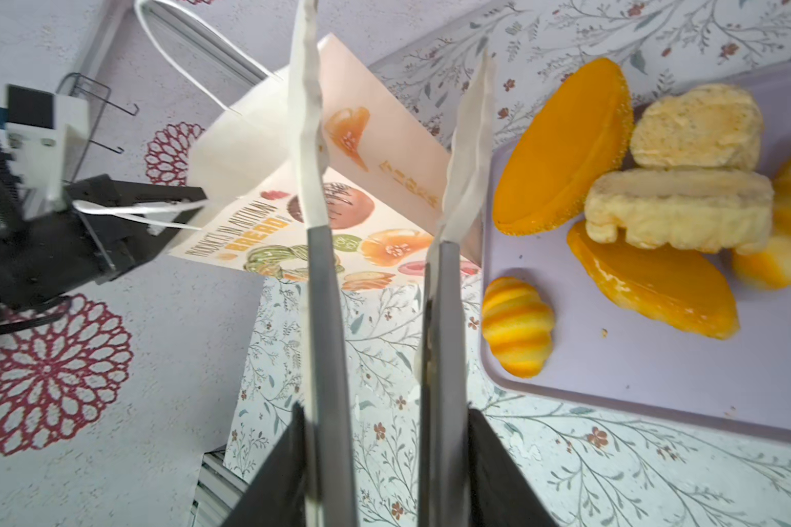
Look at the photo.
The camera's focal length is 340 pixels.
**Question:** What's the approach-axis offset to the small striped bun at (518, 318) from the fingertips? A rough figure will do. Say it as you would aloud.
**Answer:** Nineteen centimetres.

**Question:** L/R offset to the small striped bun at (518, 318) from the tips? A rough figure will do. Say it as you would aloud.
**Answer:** Twelve centimetres to the right.

